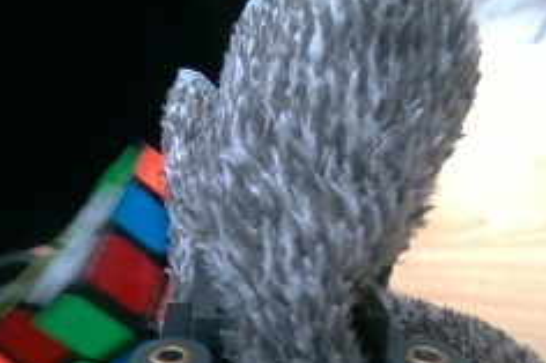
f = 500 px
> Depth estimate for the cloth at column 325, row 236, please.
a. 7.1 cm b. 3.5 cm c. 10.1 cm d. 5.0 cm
a
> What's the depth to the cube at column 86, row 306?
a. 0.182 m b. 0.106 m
b
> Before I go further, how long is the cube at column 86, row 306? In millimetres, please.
17 mm.
